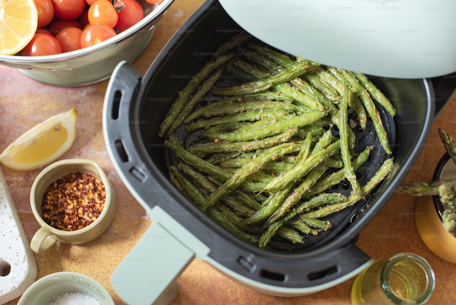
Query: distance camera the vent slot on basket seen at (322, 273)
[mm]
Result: 435 millimeters
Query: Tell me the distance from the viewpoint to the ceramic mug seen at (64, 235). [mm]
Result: 500 millimeters
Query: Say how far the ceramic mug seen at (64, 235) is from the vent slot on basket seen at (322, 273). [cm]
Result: 21.2 centimeters
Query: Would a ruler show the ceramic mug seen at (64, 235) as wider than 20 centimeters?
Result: Nope
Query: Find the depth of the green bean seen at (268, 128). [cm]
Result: 51.6 centimeters
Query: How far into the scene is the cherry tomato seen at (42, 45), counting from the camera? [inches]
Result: 20.4 inches
